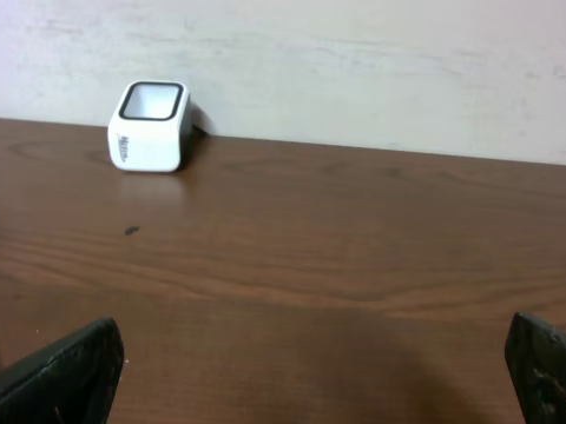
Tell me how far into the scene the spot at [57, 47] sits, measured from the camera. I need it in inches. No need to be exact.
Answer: The camera is 23 in from the spot at [57, 47].
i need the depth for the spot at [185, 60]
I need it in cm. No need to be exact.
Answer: It's about 56 cm away.
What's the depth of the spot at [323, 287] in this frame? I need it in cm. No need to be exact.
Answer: Around 33 cm.
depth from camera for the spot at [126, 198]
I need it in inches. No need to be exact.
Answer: Around 18 in.
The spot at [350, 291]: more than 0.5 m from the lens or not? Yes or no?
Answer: No
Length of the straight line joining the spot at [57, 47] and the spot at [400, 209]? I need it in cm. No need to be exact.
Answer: 54 cm or so.
